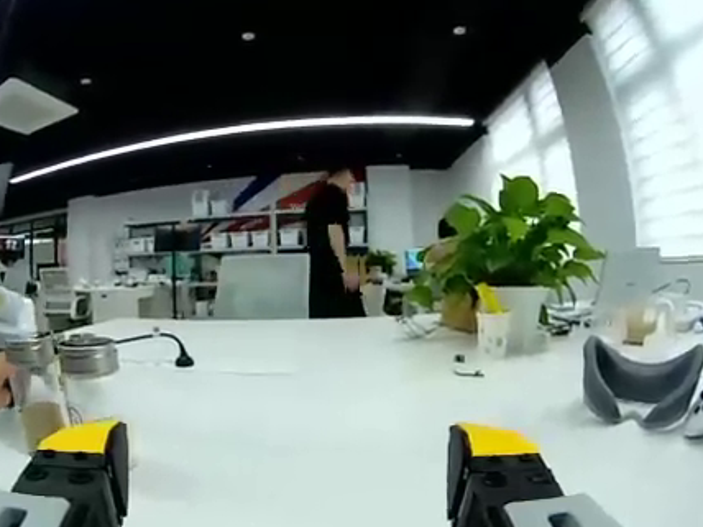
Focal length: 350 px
What's the 3D distance the spot at pixel [202, 268] to the spot at pixel [56, 230] (m)? Reply in plain English. -> Estimated: 2.59 m.
How far from the camera would you say the spot at pixel [56, 230] is (m)? Reply in plain English. -> It's roughly 3.99 m from the lens.
Give the depth of the spot at pixel [442, 373] relative to the camera. (in m) Reply in plain English. -> Close to 0.55 m.
Depth of the spot at pixel [36, 127] from the viewer (m)? Reply in plain English. -> The spot at pixel [36, 127] sits about 2.25 m away.
